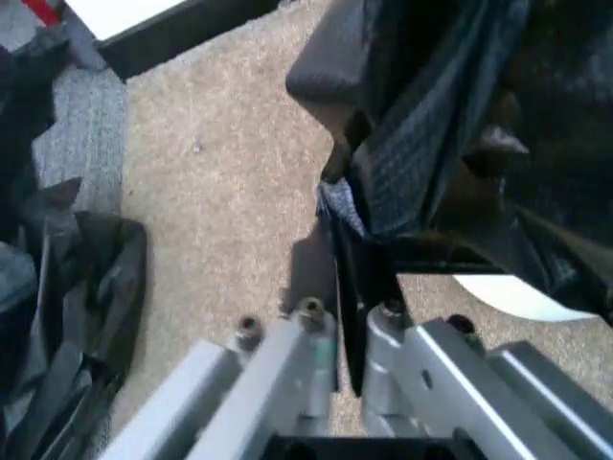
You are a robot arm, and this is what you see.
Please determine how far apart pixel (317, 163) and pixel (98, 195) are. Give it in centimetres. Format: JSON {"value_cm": 31.8}
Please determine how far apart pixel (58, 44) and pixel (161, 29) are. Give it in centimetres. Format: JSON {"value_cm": 20.4}
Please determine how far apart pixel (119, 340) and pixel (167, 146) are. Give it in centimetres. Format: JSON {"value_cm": 20.6}
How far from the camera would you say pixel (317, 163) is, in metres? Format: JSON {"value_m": 0.367}
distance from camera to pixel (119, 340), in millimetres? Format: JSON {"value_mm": 322}
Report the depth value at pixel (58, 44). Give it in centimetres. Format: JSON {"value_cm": 50.1}
